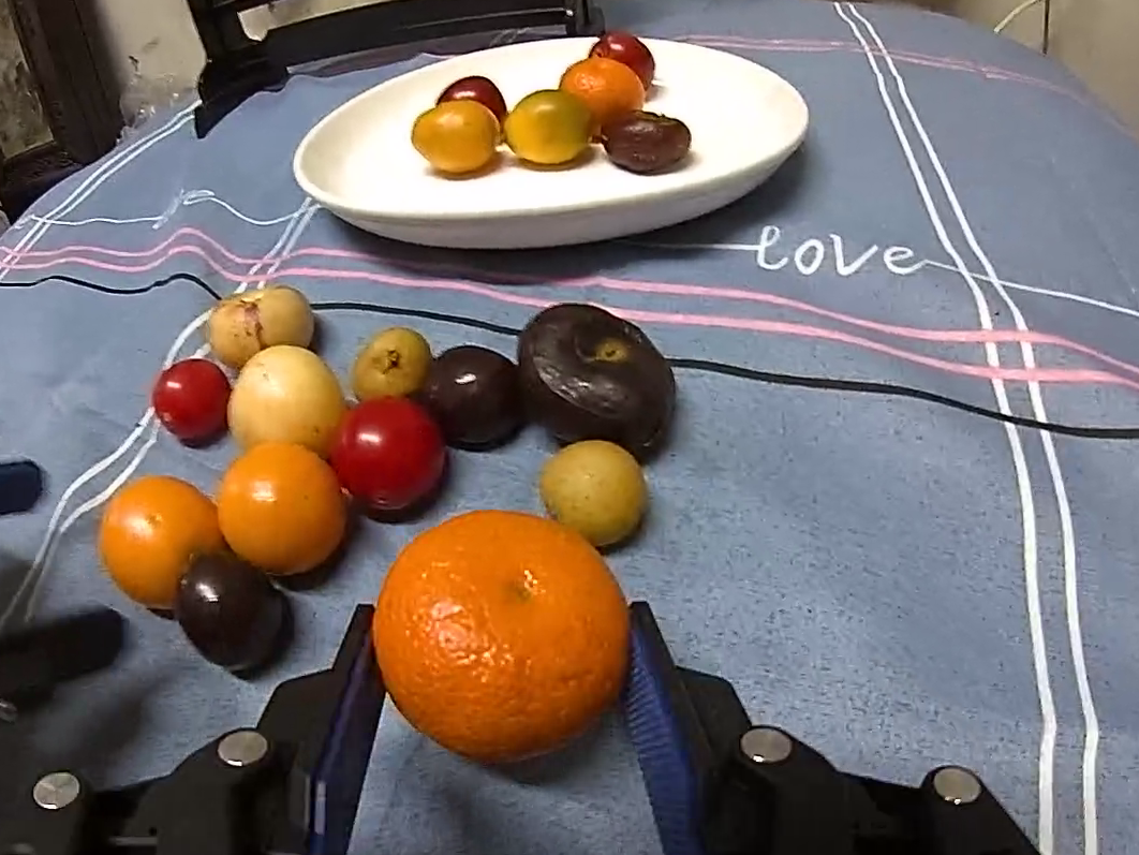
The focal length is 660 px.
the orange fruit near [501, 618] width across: 0.043 m.
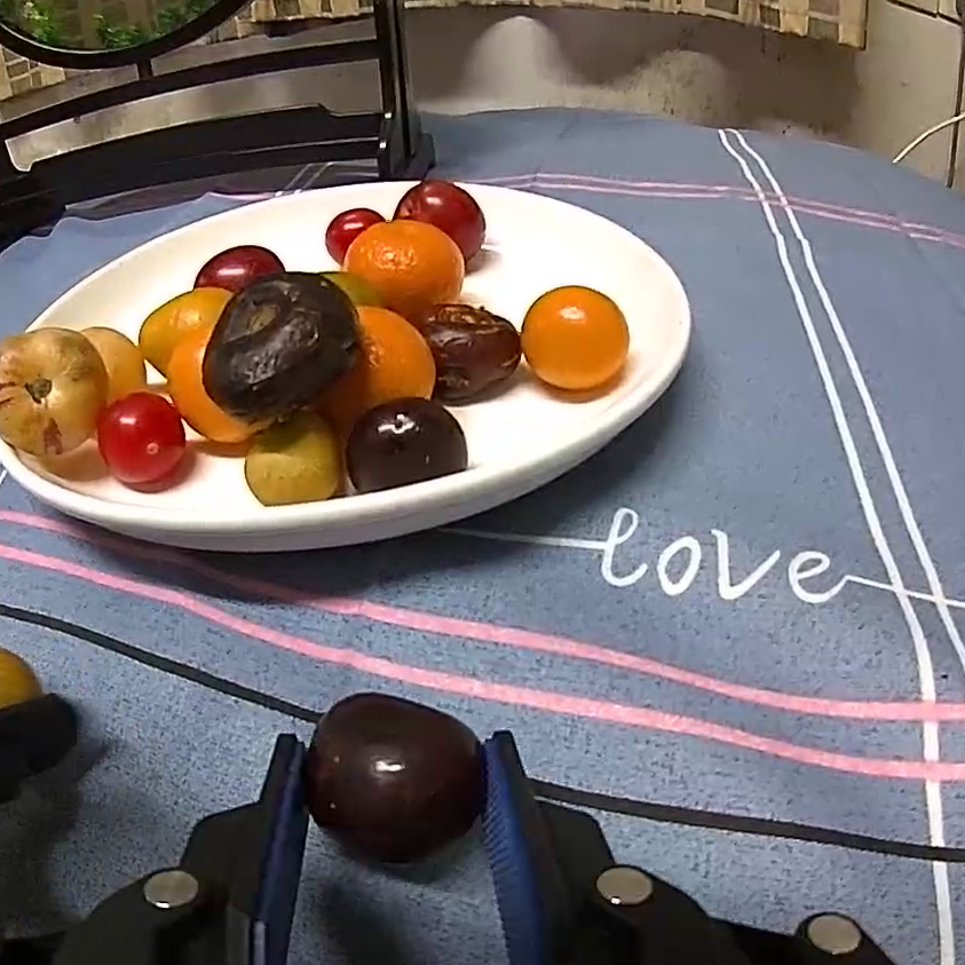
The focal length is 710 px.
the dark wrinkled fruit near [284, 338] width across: 0.042 m.
